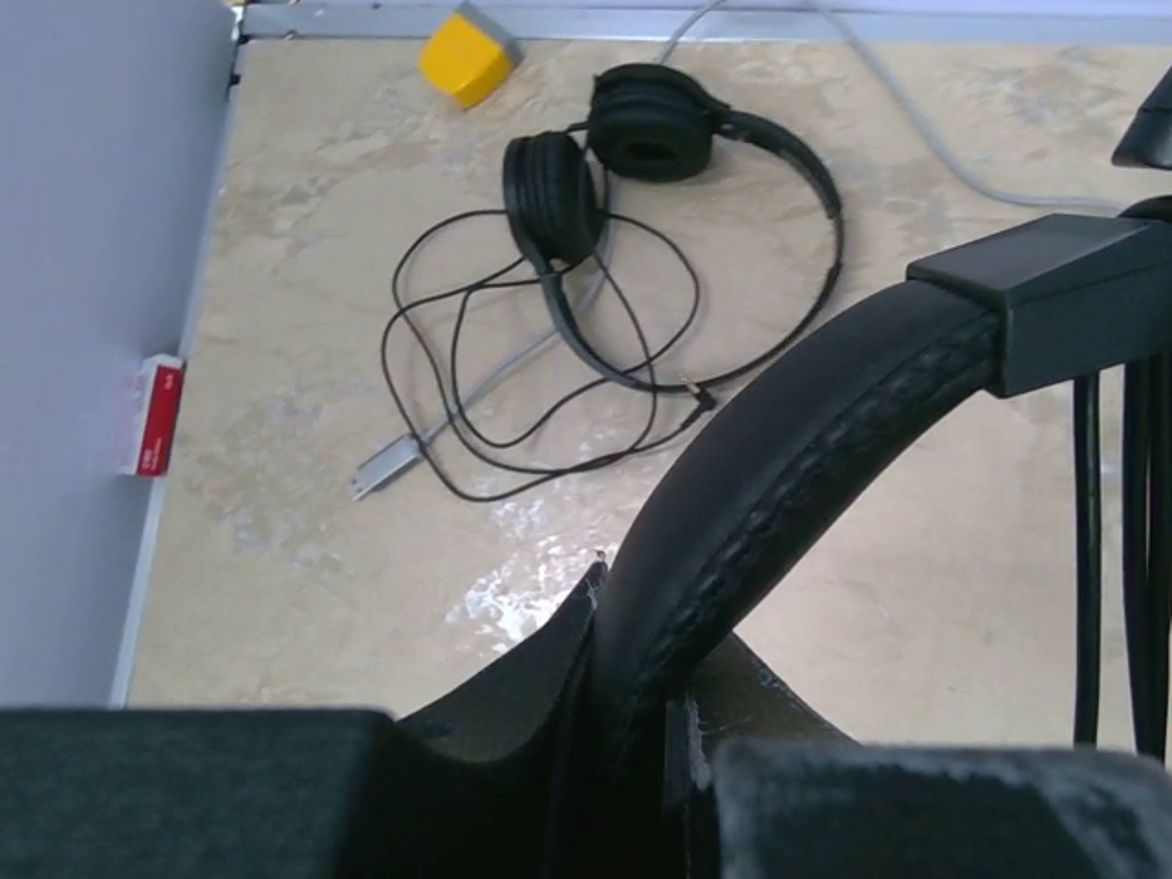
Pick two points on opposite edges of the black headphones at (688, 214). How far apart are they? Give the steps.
Physical size ≈ 15.7 cm
Edge pixels: (551, 316), (795, 136)
Apparent size = √((795 − 551)² + (316 − 136)²) = 303 px
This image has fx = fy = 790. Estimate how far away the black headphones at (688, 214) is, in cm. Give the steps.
Distance from the camera = focal length × physical size ÷ apparent size = 790 × 15.7 ÷ 303 = 40.9 cm
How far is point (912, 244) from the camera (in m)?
0.435
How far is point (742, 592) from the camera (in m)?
0.082
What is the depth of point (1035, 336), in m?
0.077
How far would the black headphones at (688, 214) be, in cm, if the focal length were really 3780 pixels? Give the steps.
Distance from the camera = focal length × physical size ÷ apparent size = 3780 × 15.7 ÷ 303 = 195.9 cm
